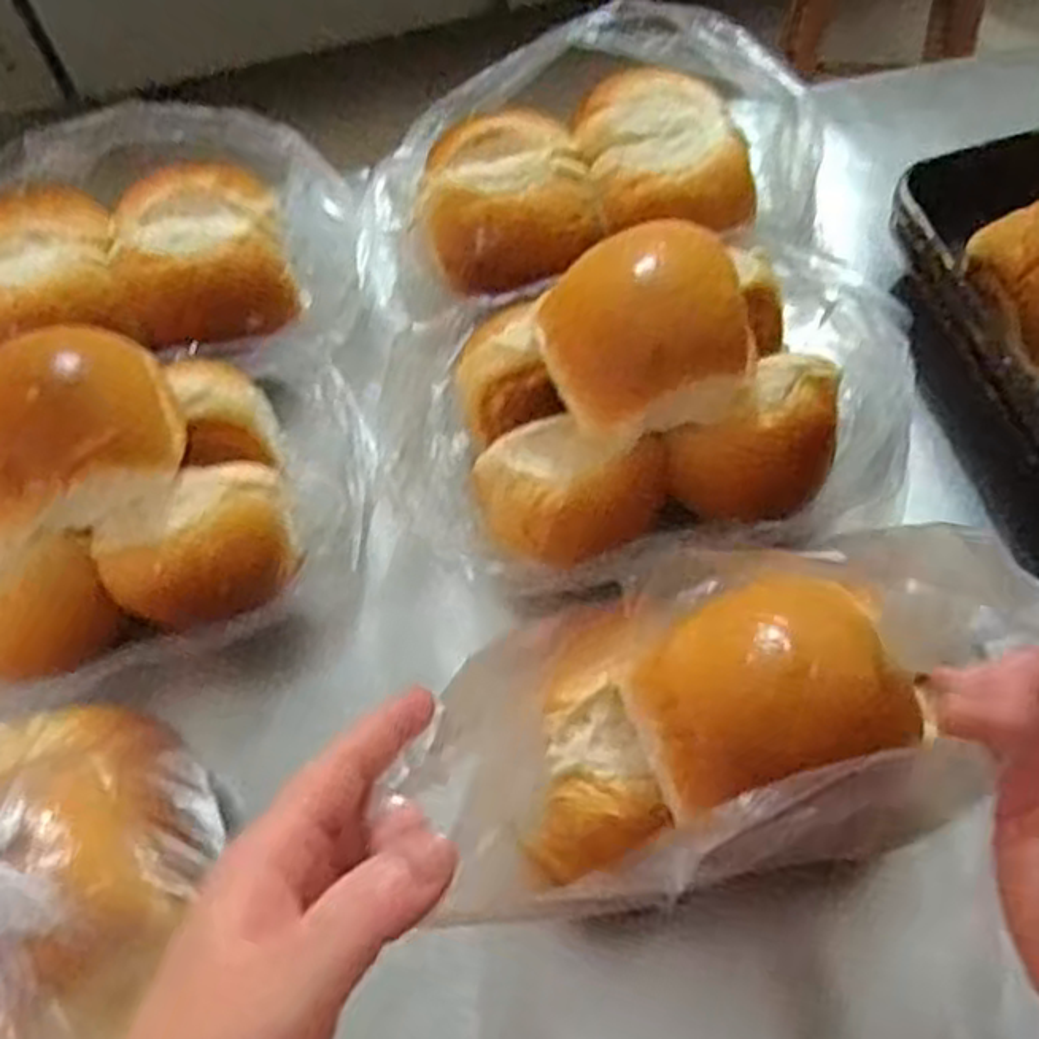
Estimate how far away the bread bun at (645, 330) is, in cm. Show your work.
Edges: (542, 355), (746, 304)
Physical span ≈ 12.3 cm
Apparent span = √((746 − 542)² + (355 − 304)²) = 210 px
Focal length ≈ 1090 px
Distance = focal length × physical span / apparent span = 1090 × 12.3 / 210 = 63.8 cm
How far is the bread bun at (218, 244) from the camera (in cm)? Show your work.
Edges: (111, 267), (292, 268)
Physical span ≈ 12.7 cm
Apparent span = √((292 − 111)² + (268 − 267)²) = 181 px
Distance = focal length × physical span / apparent span = 1090 × 12.7 / 181 = 76.5 cm
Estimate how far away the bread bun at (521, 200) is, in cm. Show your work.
Edges: (475, 117), (533, 283)
Physical span ≈ 12.4 cm
Apparent span = √((533 − 475)² + (283 − 117)²) = 176 px
Distance = focal length × physical span / apparent span = 1090 × 12.4 / 176 = 76.8 cm
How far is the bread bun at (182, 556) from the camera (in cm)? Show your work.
Edges: (92, 548), (298, 548)
Physical span ≈ 12.7 cm
Apparent span = 298 − 92 = 206 px
Distance = focal length × physical span / apparent span = 1090 × 12.7 / 206 = 67.2 cm
